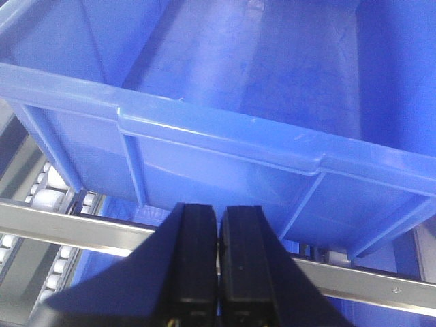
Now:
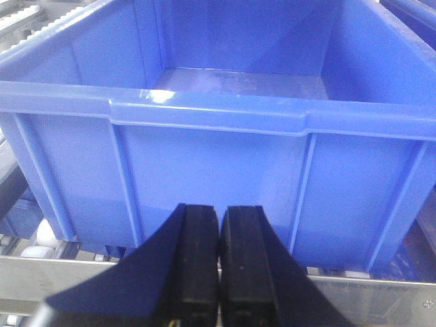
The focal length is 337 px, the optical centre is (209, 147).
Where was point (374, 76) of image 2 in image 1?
[410, 57]
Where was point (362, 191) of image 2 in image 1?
[361, 208]
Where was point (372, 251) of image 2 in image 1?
[357, 247]
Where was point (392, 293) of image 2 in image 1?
[366, 281]
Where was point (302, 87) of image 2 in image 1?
[332, 27]
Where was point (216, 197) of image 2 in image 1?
[219, 188]
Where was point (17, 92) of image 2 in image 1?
[22, 85]
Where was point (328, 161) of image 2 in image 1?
[334, 184]
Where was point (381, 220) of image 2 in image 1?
[373, 229]
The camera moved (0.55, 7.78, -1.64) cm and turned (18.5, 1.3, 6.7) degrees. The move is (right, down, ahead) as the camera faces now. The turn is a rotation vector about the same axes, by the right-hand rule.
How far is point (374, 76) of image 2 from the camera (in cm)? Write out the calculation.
Match in image 1: (410, 57)
Lens distortion: small
Without the rotation = (410, 57) rotated by (-18.5, -1.3, -6.7) degrees = (387, 147)
Shift in y = 147 − 76 = 71 px
Pixels from centre = 147 − 147 = 0 px
Depth = (focal length × move down − pixels from centre × move ahead) ÷ shift = (337 × 7.78 − 0 × (-1.64)) ÷ 71 = (2621.86 − 0) ÷ 71 = 2621.86 ÷ 71 = 36.9 cm
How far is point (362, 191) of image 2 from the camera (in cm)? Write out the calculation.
Match in image 1: (361, 208)
Lens distortion: small
Without the rotation = (361, 208) rotated by (-18.5, -1.3, -6.7) degrees = (382, 309)
Shift in y = 309 − 191 = 118 px
Pixels from centre = 309 − 147 = 162 px
Depth = (focal length × move down − pixels from centre × move ahead) ÷ shift = (337 × 7.78 − 162 × (-1.64)) ÷ 118 = (2621.86 − (-265.68)) ÷ 118 = 2887.54 ÷ 118 = 24.5 cm
